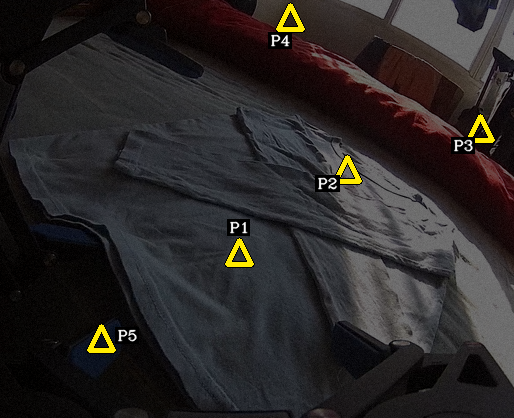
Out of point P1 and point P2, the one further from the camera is point P2.
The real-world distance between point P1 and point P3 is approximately 2043 mm.
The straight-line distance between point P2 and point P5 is 459 mm.
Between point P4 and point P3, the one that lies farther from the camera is point P4.
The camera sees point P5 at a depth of 101 mm.
